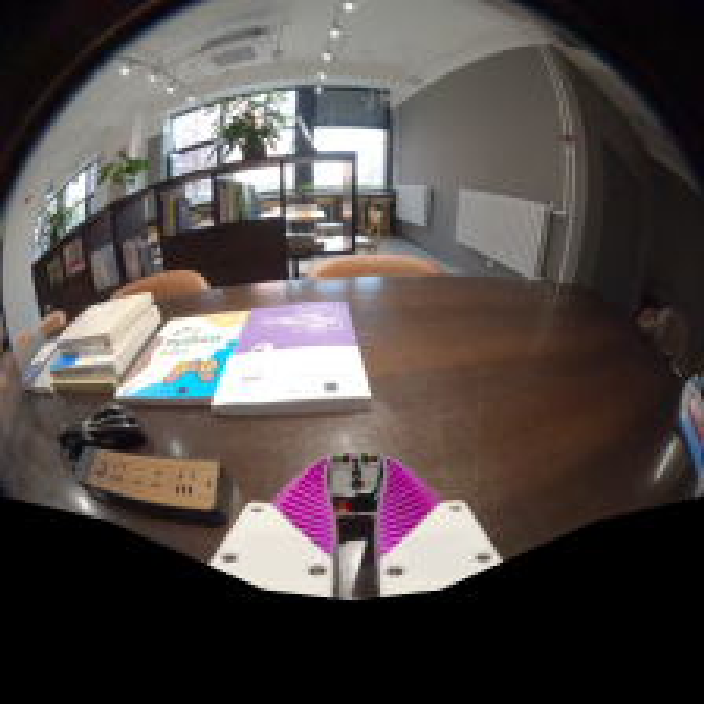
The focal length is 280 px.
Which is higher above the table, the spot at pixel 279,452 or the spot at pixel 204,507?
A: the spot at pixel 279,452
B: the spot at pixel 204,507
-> B
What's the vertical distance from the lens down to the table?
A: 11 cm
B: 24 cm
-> B
